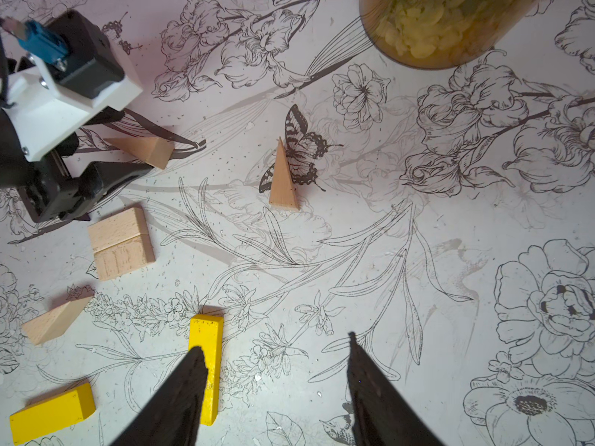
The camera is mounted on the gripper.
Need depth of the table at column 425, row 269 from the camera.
242 mm
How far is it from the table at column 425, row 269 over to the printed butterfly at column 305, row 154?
153 mm
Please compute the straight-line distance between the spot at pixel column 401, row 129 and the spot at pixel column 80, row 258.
371 mm
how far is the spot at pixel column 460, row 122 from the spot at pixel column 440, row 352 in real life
197 mm
